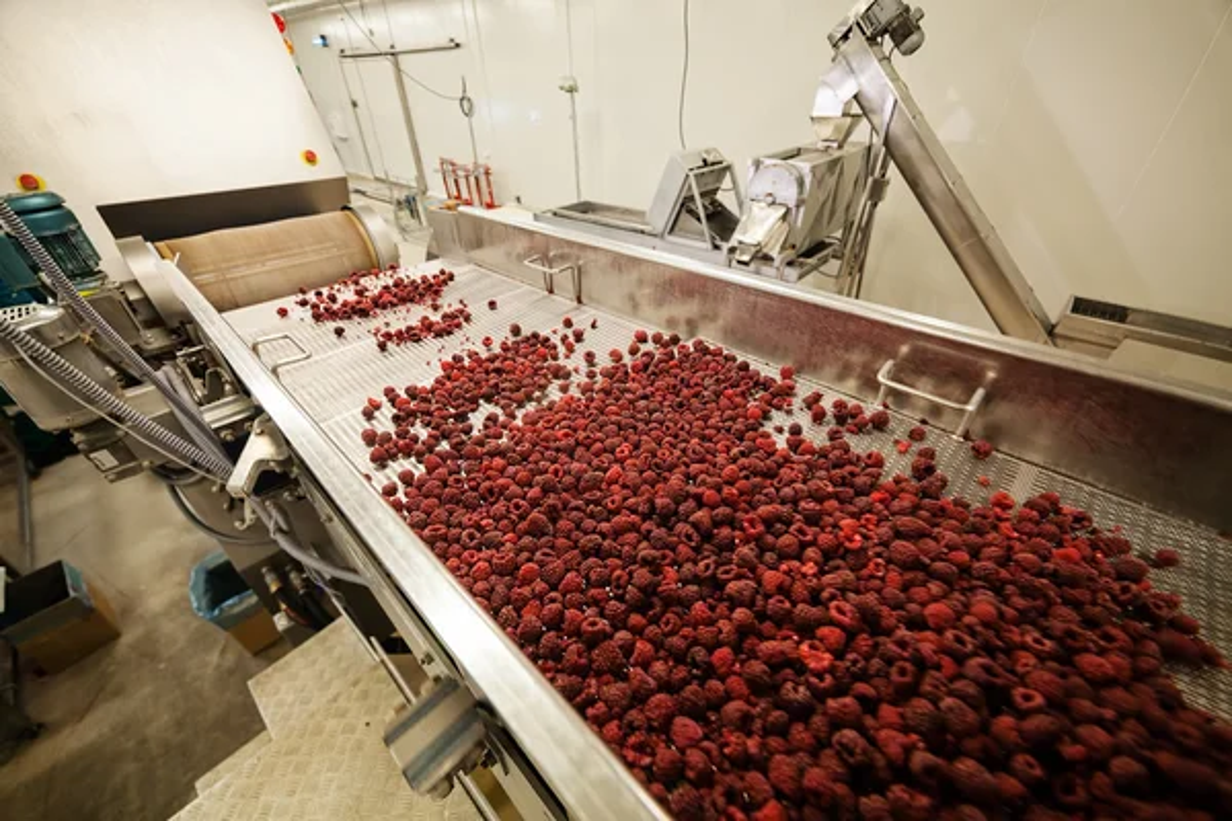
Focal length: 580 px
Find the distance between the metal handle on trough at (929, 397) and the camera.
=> 0.687 m
